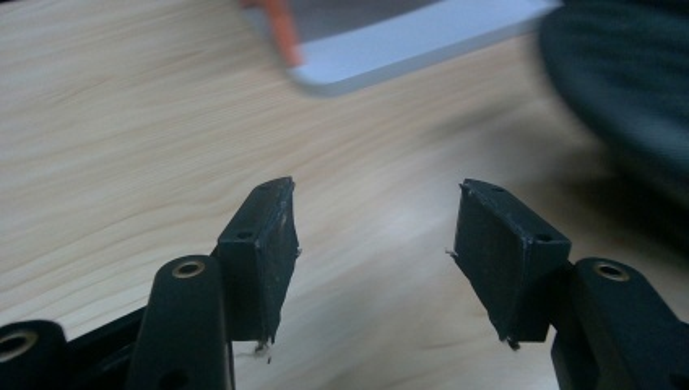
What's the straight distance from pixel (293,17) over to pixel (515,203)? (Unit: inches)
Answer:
It comes to 11.1 in.
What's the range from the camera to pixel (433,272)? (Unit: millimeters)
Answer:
It's 166 mm away.
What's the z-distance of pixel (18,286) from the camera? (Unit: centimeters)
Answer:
Around 16.6 cm.
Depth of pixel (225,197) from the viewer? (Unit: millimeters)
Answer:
About 197 mm.
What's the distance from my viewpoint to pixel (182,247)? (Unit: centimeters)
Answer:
I'd estimate 17.8 cm.
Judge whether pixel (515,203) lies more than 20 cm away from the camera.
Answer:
No
